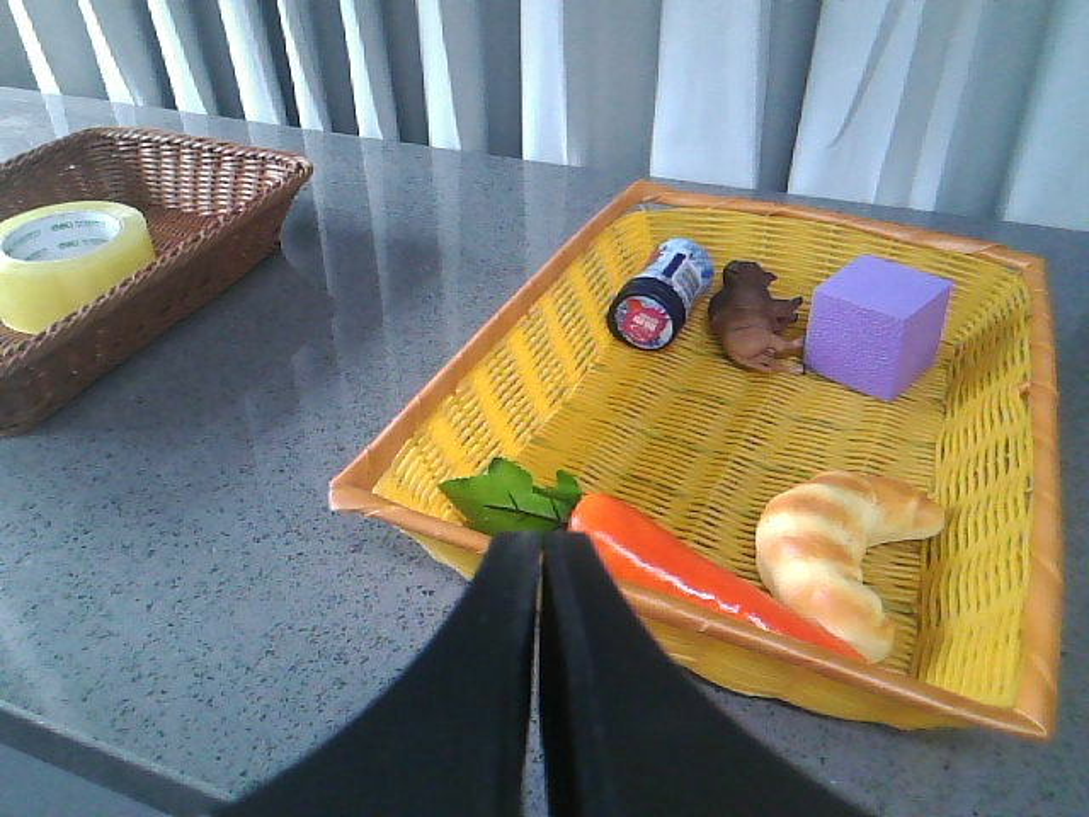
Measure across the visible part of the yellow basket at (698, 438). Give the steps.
Physical size ≈ 28.9 cm
Edge pixels: (427, 386), (1059, 507)
Size in pixels = √((1059 − 427)² + (507 − 386)²) = 643 px
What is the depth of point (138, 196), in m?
0.762
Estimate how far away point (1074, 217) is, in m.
0.728
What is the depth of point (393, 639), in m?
0.397
